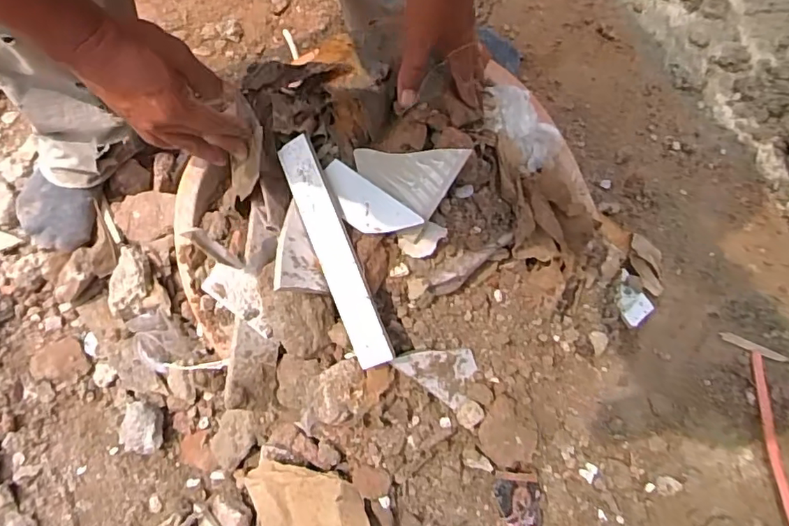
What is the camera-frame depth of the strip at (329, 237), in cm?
49.7
